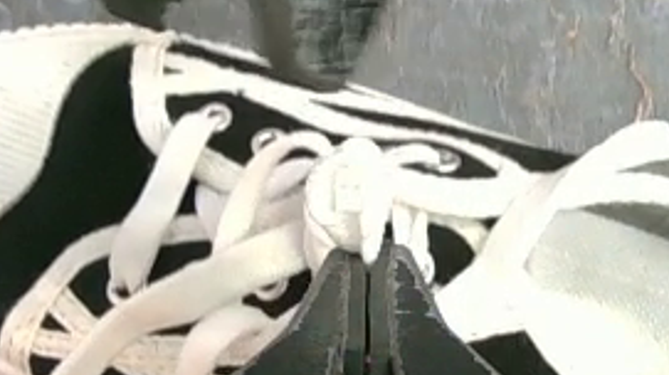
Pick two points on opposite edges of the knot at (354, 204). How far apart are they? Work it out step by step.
Real size ≈ 1.5 cm
Endpoints: (304, 204), (391, 204)
Apparent size = 391 − 304 = 87 px
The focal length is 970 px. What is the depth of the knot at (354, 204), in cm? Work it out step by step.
Distance = focal length × real size / apparent size = 970 × 1.5 / 87 = 16.7 cm
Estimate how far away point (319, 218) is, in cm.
17.0
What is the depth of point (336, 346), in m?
0.103
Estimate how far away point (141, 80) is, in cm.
22.1
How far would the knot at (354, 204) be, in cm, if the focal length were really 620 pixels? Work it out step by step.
Distance = focal length × real size / apparent size = 620 × 1.5 / 87 = 10.7 cm
